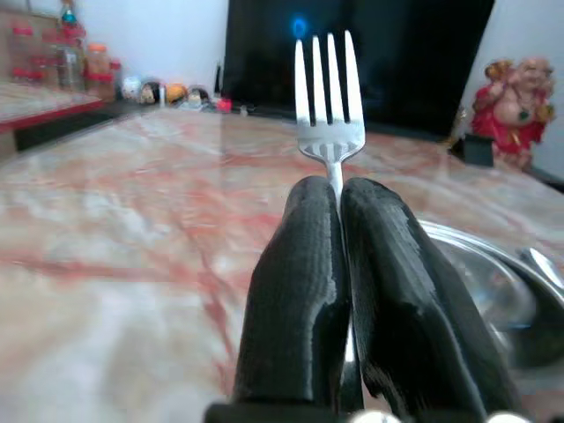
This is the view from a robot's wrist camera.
<question>Locate a silver fork and estimate the distance from the camera (inches). Return JSON.</question>
<answer>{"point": [331, 137], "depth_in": 5}</answer>
<question>Pixel (370,381) — depth (inches)? Round it. Return JSON.</question>
<answer>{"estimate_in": 3}</answer>
